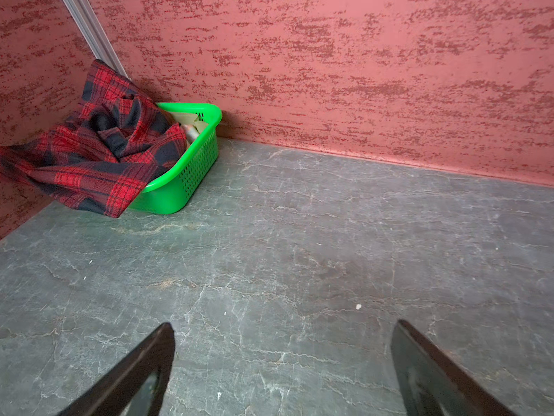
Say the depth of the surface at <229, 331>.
It's about 29.4 centimeters away.
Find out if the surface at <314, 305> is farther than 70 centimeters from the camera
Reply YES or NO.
NO.
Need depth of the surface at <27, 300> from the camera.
Roughly 36.5 centimeters.
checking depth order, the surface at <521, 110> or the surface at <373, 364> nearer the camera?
The surface at <373, 364> sits closer.
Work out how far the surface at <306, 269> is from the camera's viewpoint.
I'd estimate 33.4 centimeters.
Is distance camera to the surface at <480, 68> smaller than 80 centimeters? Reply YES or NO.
YES.
